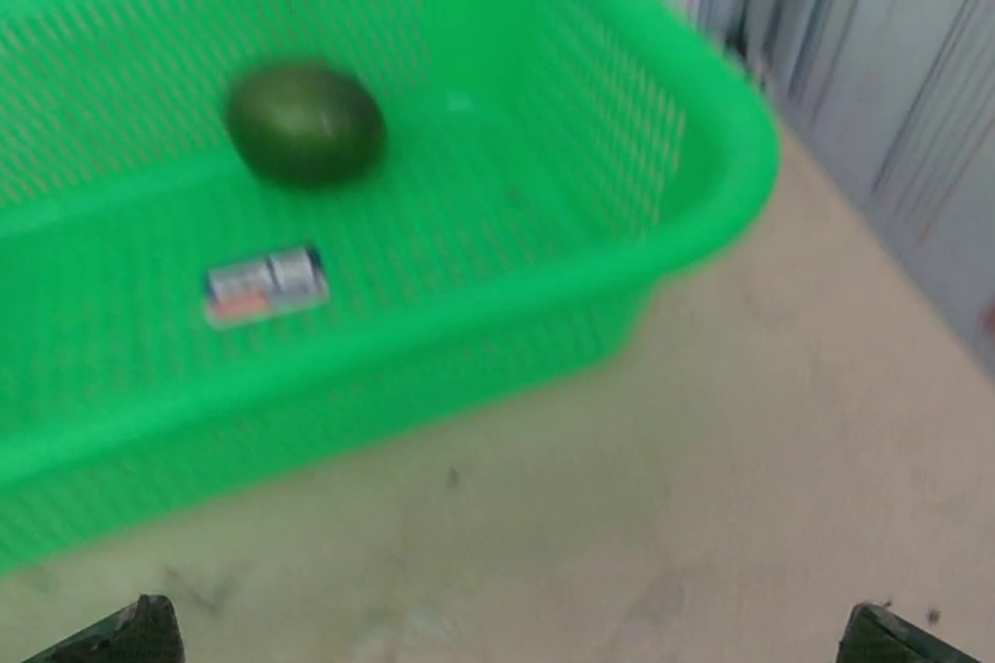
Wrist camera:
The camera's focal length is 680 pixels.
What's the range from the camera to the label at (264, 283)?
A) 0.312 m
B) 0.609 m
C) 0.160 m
A)
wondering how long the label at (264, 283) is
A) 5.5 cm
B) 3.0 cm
A)
